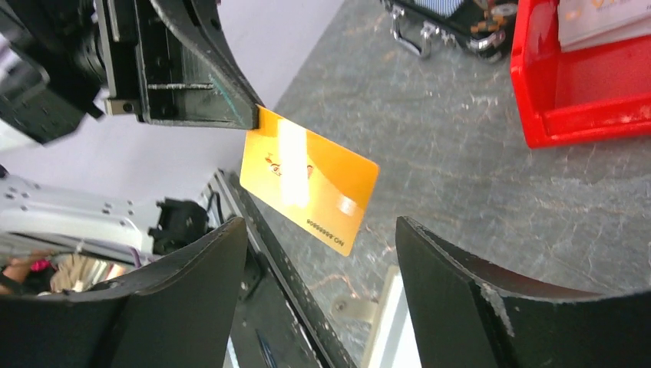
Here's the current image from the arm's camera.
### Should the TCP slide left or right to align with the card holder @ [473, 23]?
right

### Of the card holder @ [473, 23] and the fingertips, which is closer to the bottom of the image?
the fingertips

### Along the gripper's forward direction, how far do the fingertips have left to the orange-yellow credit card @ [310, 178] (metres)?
0.029

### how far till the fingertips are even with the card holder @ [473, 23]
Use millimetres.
291

